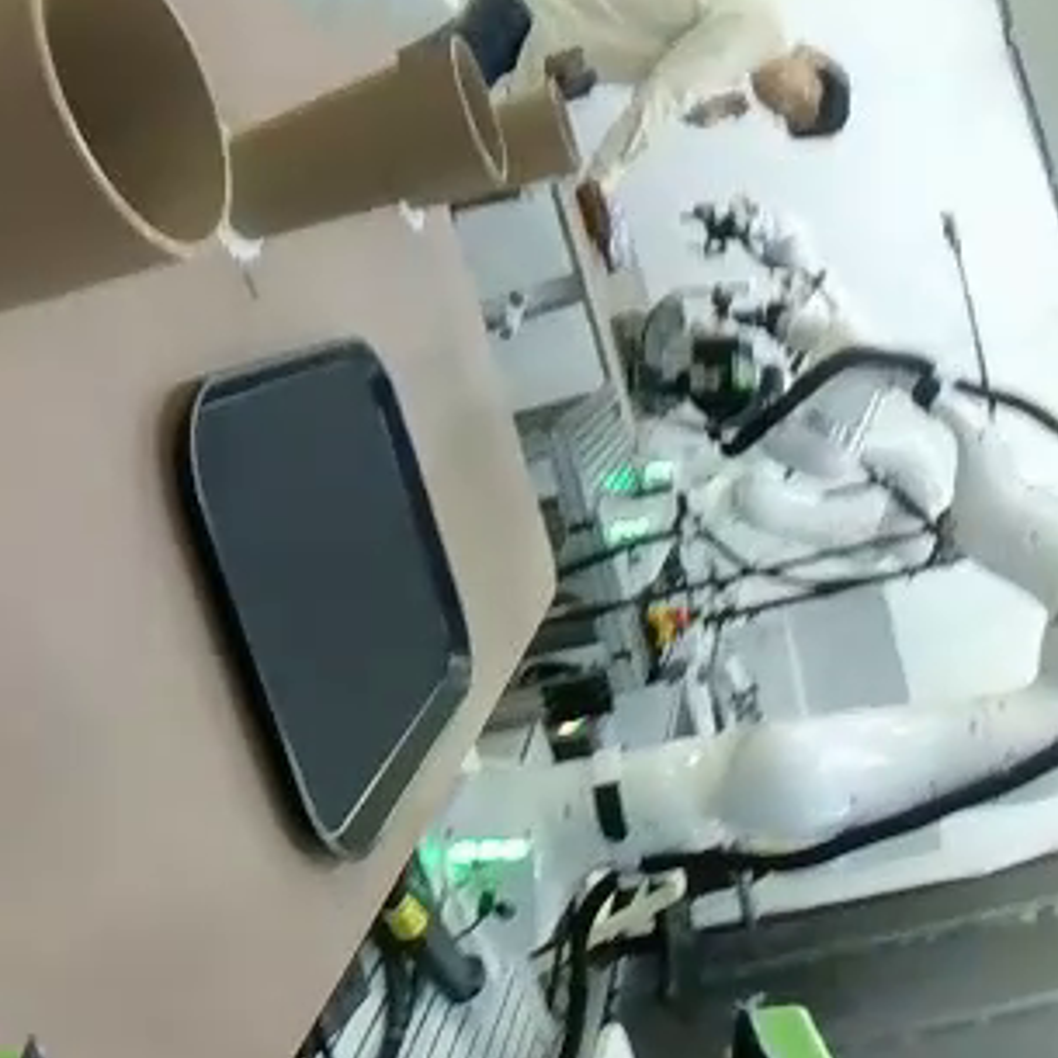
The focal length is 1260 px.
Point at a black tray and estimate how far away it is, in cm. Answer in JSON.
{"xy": [300, 463], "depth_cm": 72.9}
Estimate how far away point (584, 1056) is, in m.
1.330
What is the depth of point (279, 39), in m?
0.879
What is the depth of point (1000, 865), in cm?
375.0
